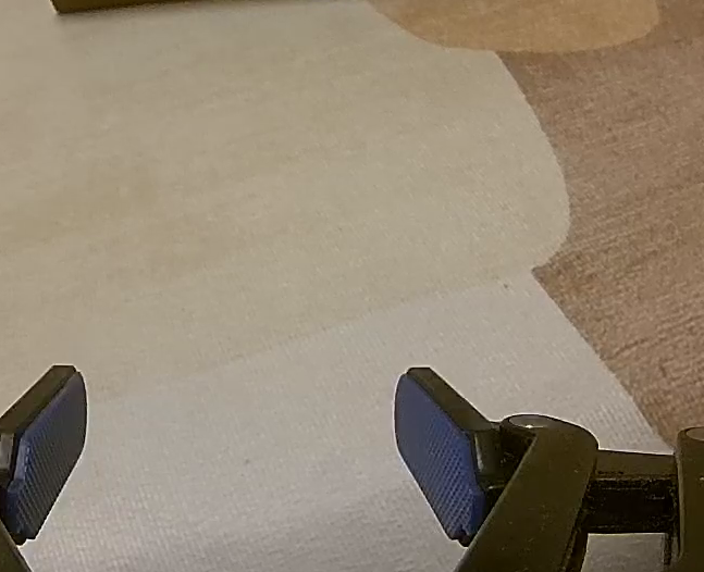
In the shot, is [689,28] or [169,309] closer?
[169,309]

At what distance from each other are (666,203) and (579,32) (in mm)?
139

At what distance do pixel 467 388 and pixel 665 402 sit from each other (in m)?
0.08

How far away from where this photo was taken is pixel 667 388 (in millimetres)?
313

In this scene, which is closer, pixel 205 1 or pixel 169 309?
pixel 169 309

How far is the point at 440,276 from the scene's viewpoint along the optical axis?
36.3cm

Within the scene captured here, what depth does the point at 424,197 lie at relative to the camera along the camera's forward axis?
1.286 feet

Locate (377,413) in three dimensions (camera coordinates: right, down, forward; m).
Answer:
(0.011, 0.051, 0.325)

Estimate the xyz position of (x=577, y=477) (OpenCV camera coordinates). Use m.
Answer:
(0.025, 0.021, 0.086)

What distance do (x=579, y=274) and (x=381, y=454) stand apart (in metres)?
0.12

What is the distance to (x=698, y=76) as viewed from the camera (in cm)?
42.4

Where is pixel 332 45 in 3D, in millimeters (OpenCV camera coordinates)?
(-10, -143, 471)

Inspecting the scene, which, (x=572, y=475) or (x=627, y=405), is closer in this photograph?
(x=572, y=475)

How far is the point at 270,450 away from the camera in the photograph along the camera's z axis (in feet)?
1.05

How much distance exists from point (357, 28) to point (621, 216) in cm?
20.6

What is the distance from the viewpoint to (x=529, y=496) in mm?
82

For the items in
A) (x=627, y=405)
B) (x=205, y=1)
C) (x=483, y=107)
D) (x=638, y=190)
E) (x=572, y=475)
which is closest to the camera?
(x=572, y=475)

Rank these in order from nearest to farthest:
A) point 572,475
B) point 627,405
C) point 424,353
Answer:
point 572,475 → point 627,405 → point 424,353

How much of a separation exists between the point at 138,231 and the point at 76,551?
0.546ft

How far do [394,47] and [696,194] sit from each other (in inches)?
7.70

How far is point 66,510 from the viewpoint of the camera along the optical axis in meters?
0.31

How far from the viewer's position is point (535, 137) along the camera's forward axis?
409 mm

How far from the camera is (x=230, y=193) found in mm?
405
